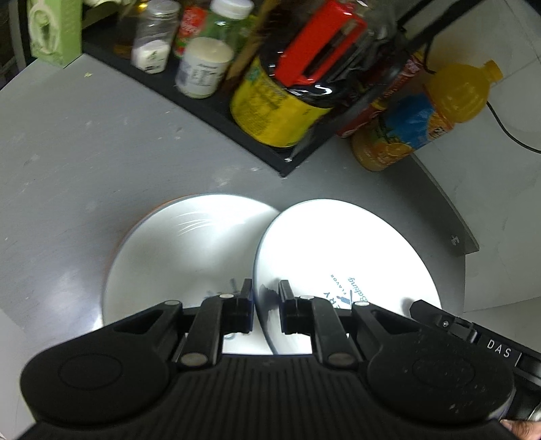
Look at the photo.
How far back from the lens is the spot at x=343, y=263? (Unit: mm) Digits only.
187

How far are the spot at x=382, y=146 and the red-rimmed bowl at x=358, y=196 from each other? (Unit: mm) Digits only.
Can't see any red-rimmed bowl.

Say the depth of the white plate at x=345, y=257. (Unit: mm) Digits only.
189

